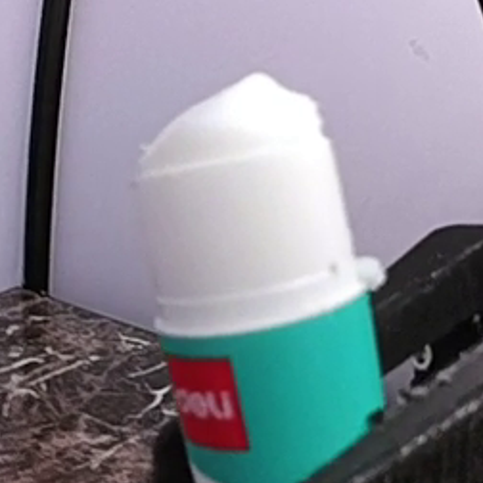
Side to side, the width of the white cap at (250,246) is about 2 cm.
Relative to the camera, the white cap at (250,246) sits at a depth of 6 cm.
